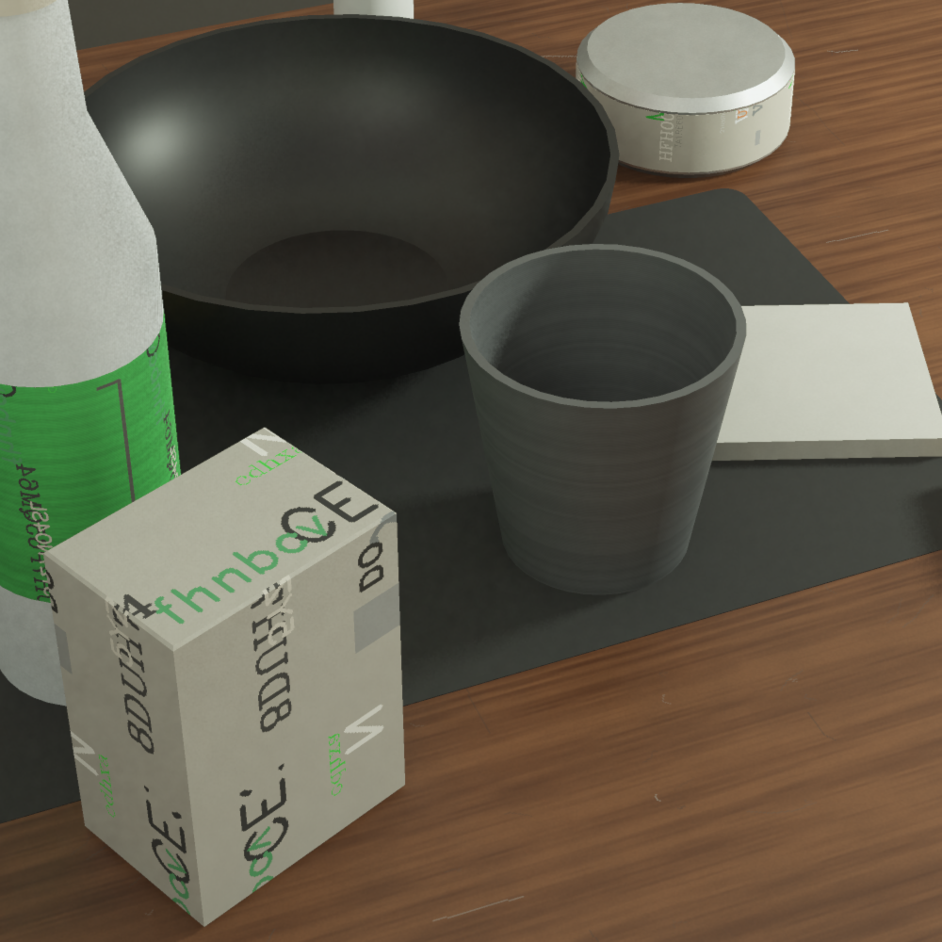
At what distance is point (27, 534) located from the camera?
652 millimetres

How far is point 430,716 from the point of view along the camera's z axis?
68.8cm

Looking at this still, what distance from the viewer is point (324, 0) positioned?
4.279 ft

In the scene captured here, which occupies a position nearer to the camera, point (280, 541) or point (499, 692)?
point (280, 541)

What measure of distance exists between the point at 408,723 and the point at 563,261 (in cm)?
15.2

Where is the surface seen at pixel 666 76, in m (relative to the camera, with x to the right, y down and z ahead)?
(0.075, -0.151, 0.910)

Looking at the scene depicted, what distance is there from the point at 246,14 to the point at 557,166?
1.568 ft

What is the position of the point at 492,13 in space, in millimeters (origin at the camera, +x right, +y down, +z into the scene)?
(9, -197, 1026)

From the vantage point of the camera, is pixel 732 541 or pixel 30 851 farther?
pixel 732 541

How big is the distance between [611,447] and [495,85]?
0.246 metres

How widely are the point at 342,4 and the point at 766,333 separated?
21.2 centimetres

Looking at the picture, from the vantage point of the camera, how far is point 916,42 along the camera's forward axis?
1.003m

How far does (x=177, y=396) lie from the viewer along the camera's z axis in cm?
81.0

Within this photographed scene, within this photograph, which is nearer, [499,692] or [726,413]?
[499,692]

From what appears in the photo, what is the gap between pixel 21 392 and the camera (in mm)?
621

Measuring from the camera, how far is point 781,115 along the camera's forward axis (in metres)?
0.920

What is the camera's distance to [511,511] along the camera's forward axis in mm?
720
